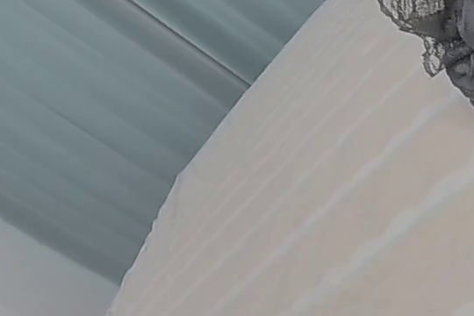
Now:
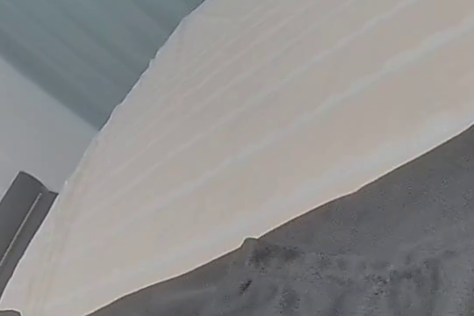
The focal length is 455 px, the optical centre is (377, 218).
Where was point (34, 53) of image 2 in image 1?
[46, 220]
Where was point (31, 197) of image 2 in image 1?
out of view
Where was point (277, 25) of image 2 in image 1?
[244, 202]
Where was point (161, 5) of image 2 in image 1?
[157, 160]
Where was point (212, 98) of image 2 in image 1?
[194, 286]
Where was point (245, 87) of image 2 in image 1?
[218, 279]
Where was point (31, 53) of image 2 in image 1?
[42, 221]
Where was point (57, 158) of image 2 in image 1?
out of view
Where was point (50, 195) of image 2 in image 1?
out of view
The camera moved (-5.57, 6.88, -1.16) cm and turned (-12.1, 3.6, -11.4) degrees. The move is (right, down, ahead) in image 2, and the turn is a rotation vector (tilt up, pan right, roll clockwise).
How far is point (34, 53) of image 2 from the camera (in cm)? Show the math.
Same point in image 1: (46, 220)
Lens distortion: too large to triangulate
Depth by eye ~ 190.3 cm
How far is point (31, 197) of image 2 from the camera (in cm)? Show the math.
Same point in image 1: out of view, so can't triangulate
Depth by eye ~ 196.6 cm
